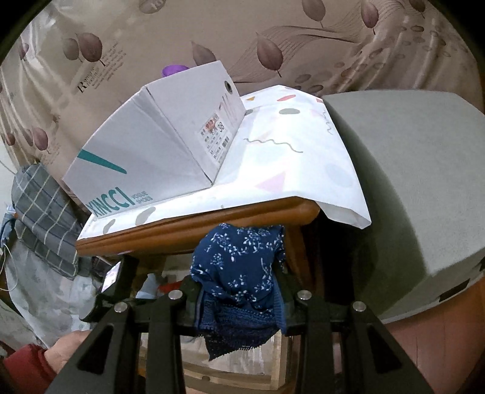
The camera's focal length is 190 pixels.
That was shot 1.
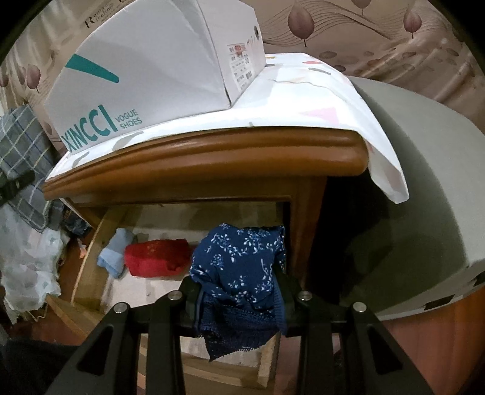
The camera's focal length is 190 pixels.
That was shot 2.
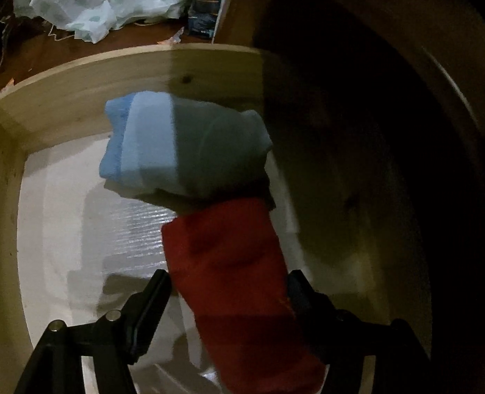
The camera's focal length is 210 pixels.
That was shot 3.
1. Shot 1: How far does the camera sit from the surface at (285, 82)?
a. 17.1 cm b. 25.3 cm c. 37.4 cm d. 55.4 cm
c
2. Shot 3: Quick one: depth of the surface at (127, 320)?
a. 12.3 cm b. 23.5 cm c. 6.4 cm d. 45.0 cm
c
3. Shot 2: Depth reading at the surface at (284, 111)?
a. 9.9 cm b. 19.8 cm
a
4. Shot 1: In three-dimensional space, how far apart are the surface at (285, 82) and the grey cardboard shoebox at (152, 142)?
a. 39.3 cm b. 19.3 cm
a
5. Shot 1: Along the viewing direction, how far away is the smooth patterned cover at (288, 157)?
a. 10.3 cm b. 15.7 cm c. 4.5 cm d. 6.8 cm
b
